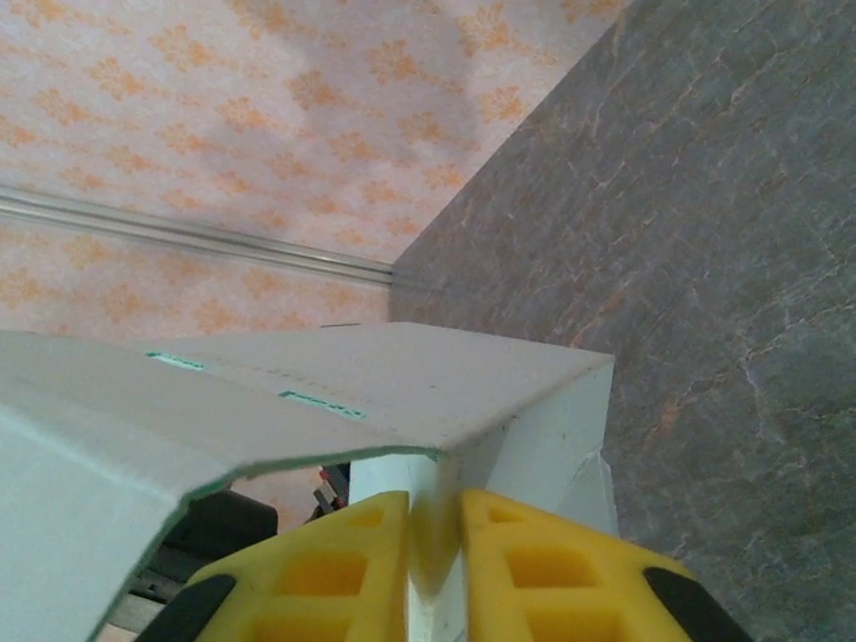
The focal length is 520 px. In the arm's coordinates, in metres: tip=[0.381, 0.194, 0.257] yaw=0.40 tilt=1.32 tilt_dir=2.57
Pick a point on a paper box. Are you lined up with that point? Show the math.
Paper box: at (131, 458)
Where the gripper would land if it went straight down: right of the image
Error right in the image ≈ 0.029 m (as if seen from straight overhead; perspective puts the point's pixel left of the landing spot)
Error up in the image ≈ -0.001 m
Image right, in the arm's axes = (cos(yaw), sin(yaw)) = (cos(0.40), sin(0.40)) = (0.921, 0.389)
Image up, in the arm's axes = (-sin(yaw), cos(yaw)) = (-0.389, 0.921)
Move = error right × image right + error up × image up = 0.029 × (0.921, 0.389) + (-0.001) × (-0.389, 0.921) = (0.027, 0.010) m
Target = tip + move = (0.381, 0.194) + (0.027, 0.010) = (0.408, 0.204) m
Length of the move = √(0.027² + 0.010²) = 0.029 m
Lined up (within 0.02 m)? 0.029 ≥ 0.02, so no
